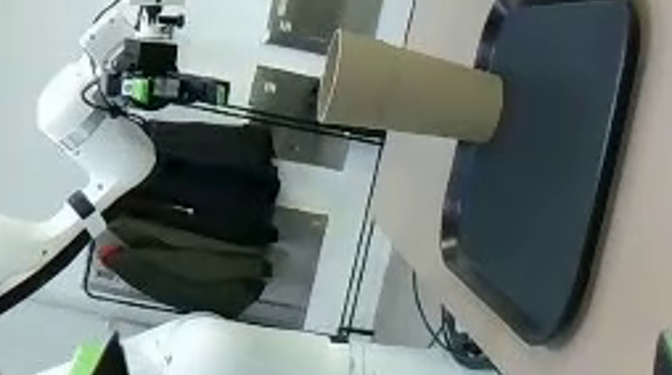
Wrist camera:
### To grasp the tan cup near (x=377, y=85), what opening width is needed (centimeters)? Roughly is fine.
7

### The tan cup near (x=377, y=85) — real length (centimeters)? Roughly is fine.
16

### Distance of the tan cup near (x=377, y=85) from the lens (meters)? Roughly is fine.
0.83

